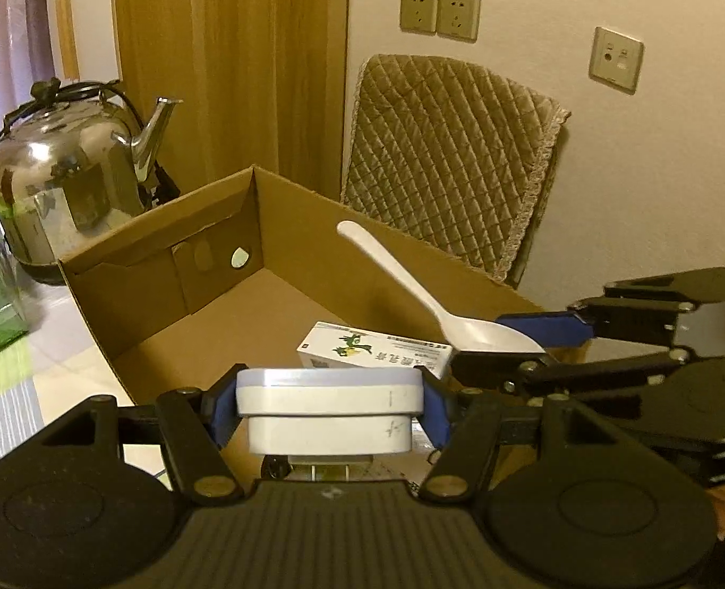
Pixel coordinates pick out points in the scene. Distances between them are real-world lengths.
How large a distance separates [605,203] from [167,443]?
723 millimetres

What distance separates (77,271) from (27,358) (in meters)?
0.158

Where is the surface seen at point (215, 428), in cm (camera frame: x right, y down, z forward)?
(-4.0, 3.8, 10.1)

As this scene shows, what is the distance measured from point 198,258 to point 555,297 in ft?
2.235

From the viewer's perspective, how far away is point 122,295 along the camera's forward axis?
307 mm

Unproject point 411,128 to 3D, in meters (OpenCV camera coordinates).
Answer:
(0.104, -0.334, 0.751)

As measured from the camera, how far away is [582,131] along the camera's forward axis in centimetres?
55.7

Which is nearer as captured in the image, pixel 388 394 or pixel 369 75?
pixel 388 394

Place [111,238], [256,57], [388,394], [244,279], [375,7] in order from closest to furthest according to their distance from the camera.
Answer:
[388,394]
[111,238]
[244,279]
[256,57]
[375,7]

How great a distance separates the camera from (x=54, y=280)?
36.2cm

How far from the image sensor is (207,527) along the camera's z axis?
0.049m

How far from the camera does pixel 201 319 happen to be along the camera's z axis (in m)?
0.374

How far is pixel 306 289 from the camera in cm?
39.8

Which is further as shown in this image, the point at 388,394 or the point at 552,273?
the point at 552,273

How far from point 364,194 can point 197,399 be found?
841 mm

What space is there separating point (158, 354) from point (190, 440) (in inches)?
12.00

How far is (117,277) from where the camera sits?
0.969ft

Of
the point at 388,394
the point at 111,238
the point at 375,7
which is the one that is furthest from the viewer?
the point at 375,7

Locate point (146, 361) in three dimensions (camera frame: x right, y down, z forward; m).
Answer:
(-0.200, 0.065, 0.327)

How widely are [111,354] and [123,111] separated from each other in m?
0.276

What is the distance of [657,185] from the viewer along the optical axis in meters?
0.502

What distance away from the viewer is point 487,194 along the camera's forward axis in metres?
0.714

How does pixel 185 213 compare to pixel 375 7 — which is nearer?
pixel 185 213
